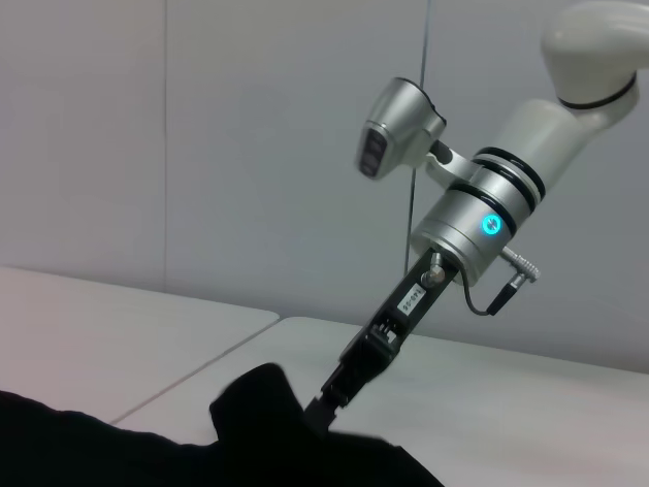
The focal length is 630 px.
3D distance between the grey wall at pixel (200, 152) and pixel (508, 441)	23 inches
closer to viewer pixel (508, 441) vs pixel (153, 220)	pixel (508, 441)
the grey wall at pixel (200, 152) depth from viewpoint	36 inches
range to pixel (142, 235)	38 inches
